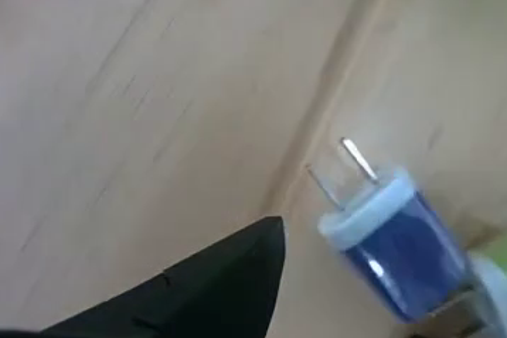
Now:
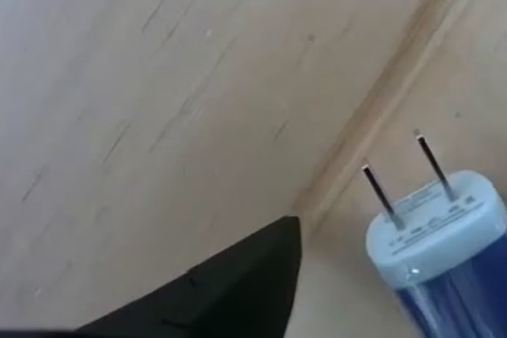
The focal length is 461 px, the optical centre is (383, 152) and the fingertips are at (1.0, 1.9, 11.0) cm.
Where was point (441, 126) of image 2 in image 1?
[361, 134]
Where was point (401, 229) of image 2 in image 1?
[343, 210]
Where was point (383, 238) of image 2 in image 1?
[332, 215]
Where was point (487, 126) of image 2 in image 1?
[395, 132]
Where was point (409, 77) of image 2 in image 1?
[332, 101]
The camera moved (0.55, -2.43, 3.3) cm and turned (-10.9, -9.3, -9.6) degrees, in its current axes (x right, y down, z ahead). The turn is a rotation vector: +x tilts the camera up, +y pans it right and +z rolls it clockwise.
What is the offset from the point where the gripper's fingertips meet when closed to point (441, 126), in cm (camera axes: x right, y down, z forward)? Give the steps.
In image 1: (361, 134)
Lens distortion: small
With the camera's turn undone = (361, 134) rotated by (10.9, 9.3, 9.6) degrees = (447, 47)
Shift in y = 47 − 126 = -79 px
Pixels from centre = 47 − 152 = -105 px
Depth = (focal length × move down − pixels from centre × move ahead) ÷ shift = (461 × (-2.43) − (-105) × 3.3) ÷ (-79) = (-1120.23 − (-346.5)) ÷ (-79) = -773.73 ÷ (-79) = 9.8 cm
Right of the camera = (x − centre x) × depth ÷ focal length = (441 − 383) × 9.8 ÷ 461 = 1.2 cm
Down from the camera = (y − centre y) × depth ÷ focal length = (126 − 152) × 9.8 ÷ 461 = -0.6 cm
Offset = (right, down, depth) − fingertips = (1.2, -0.6, 9.8) − (1.0, 1.9, 11.0) = (0.2, -2.5, -1.2) cm
Between the fingers? no
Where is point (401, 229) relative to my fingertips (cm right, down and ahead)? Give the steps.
In image 1: (343, 210)
Lens distortion: small
With the camera's turn undone = (343, 210) rotated by (10.9, 9.3, 9.6) degrees = (416, 121)
Shift in y = 121 − 229 = -108 px
Pixels from centre = 121 − 152 = -31 px
Depth = (focal length × move down − pixels from centre × move ahead) ÷ shift = (461 × (-2.43) − (-31) × 3.3) ÷ (-108) = (-1120.23 − (-102.3)) ÷ (-108) = -1017.93 ÷ (-108) = 9.4 cm
Right of the camera = (x − centre x) × depth ÷ focal length = (401 − 383) × 9.4 ÷ 461 = 0.4 cm
Down from the camera = (y − centre y) × depth ÷ focal length = (229 − 152) × 9.4 ÷ 461 = 1.6 cm
Offset = (right, down, depth) − fingertips = (0.4, 1.6, 9.4) − (1.0, 1.9, 11.0) = (-0.6, -0.3, -1.6) cm
Between the fingers? yes
